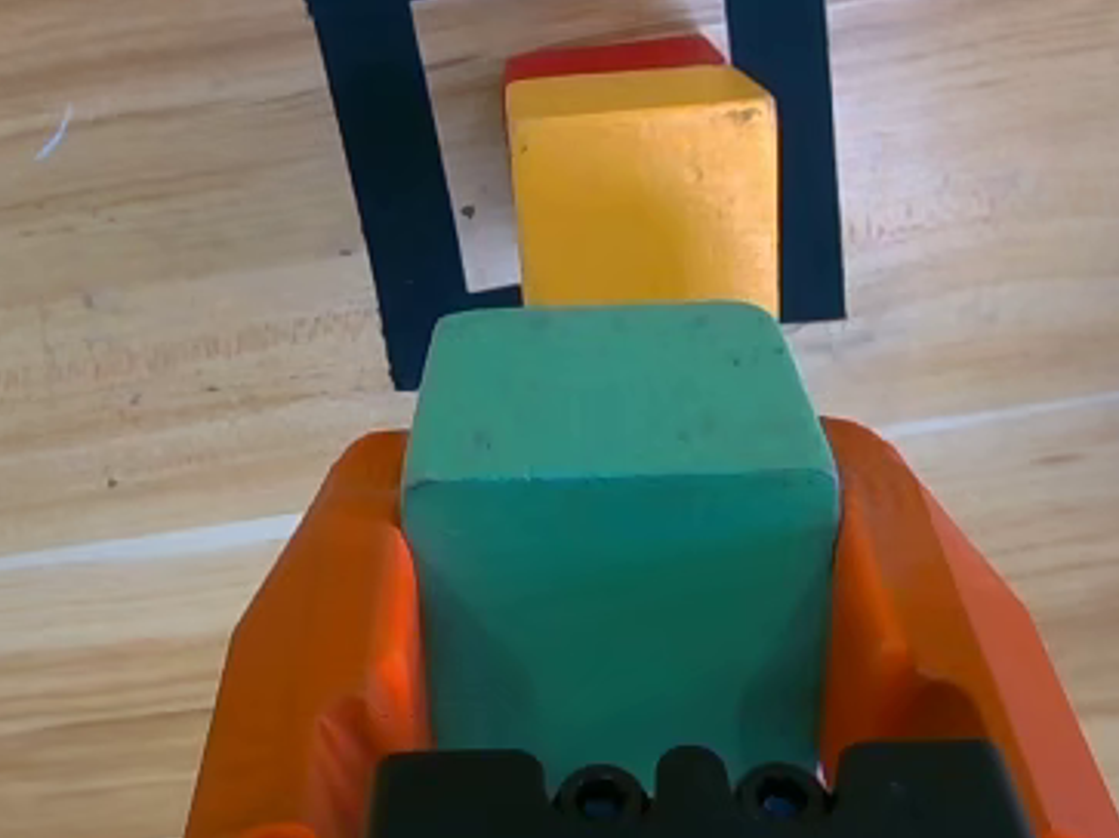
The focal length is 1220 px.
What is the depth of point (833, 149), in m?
0.25
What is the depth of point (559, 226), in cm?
17.9
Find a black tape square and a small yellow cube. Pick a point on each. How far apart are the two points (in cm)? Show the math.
Black tape square: pixel (359, 115), depth ≈ 25.2 cm
Small yellow cube: pixel (636, 192), depth ≈ 17.6 cm
Offset in the image plane ≈ 5.9 cm
Depth offset = 25.2 − 17.6 = 7.6 cm
Total distance = √(offset in the image plane² + depth offset²) = √(5.9² + 7.6²) = 9.6 cm
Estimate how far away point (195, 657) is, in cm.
30.5
